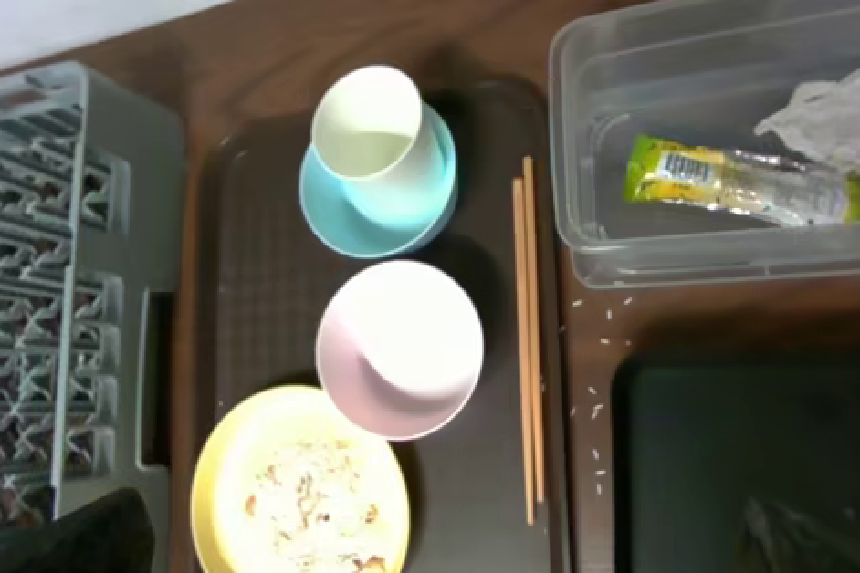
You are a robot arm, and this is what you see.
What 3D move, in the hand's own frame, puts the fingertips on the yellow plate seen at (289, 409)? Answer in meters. left by 0.117 m, down by 0.180 m, forward by 0.321 m
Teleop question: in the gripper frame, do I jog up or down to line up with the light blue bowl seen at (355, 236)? down
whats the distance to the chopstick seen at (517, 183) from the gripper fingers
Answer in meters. 0.362 m
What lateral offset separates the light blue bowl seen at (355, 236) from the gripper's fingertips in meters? left by 0.063 m
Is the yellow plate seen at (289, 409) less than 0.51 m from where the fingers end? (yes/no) yes
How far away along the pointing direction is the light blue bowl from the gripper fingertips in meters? 0.355 m
